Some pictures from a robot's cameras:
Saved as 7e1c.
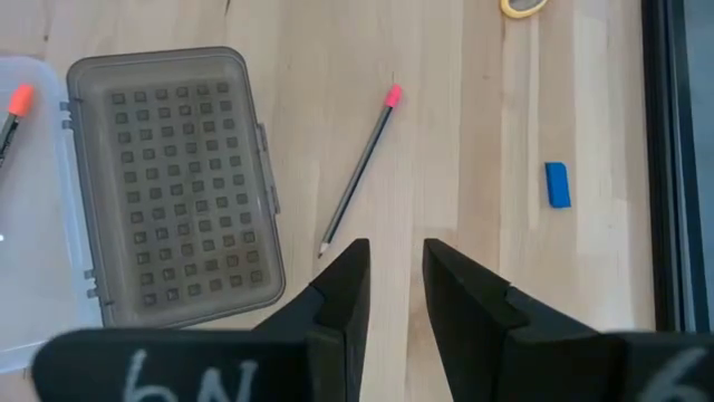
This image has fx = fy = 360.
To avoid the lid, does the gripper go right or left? right
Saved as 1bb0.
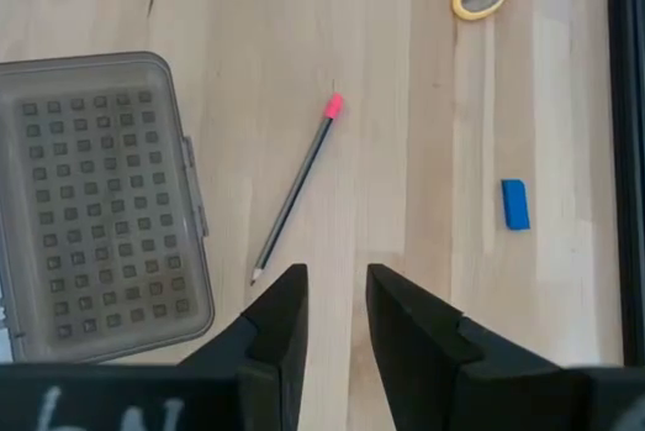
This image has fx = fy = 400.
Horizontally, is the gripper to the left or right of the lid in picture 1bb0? right
